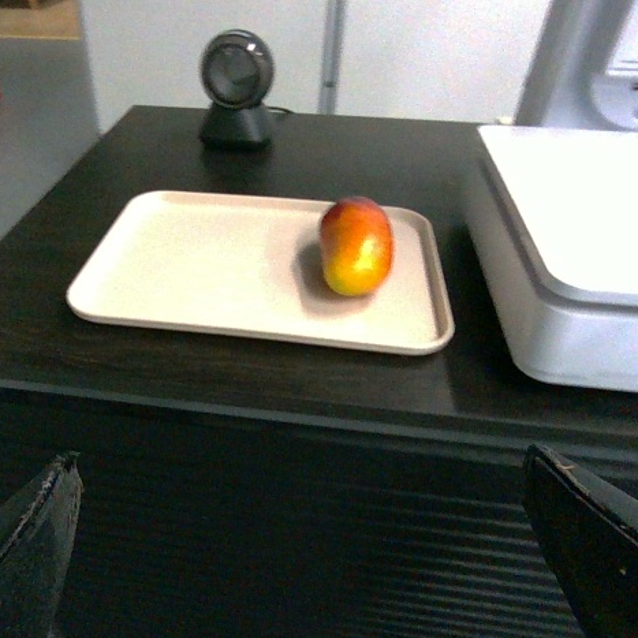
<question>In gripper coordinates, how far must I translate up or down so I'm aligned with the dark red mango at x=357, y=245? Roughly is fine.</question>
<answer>9 centimetres down</answer>
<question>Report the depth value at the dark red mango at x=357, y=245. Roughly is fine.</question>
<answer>43 centimetres</answer>
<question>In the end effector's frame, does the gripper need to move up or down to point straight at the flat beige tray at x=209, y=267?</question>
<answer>down</answer>
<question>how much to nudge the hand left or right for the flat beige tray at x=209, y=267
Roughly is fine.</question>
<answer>4 centimetres left</answer>
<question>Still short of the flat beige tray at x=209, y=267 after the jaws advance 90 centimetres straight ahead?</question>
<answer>no</answer>
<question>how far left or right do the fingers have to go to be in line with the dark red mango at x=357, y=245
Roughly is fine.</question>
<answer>8 centimetres right</answer>
